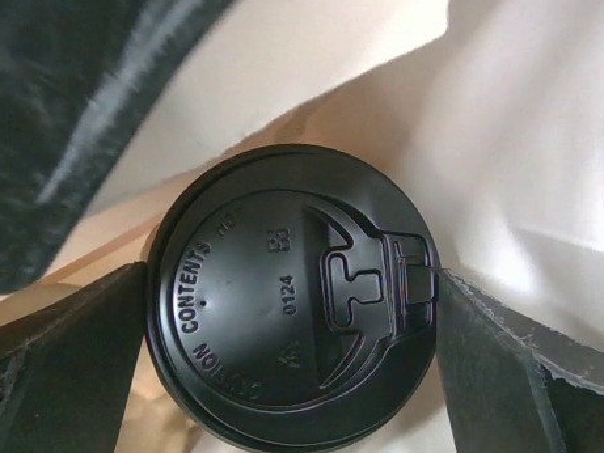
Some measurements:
- Estimate the true distance between pixel <520, 448> and pixel <207, 303>.
- 0.084 m.
- Please report the distance between the lens and pixel <11, 72>.
- 0.039 m.
- What's the range from the camera to pixel <520, 448>?
- 0.086 m.
- What's the depth to pixel <207, 303>?
- 0.140 m.
- Could you estimate how far pixel <368, 225> is from the camera?
- 0.146 m.
- Distance of pixel <336, 223> from the lens?
- 0.146 m.
- Which is the closer of the two, pixel <328, 160> or pixel <38, 379>?
- Pixel <38, 379>.
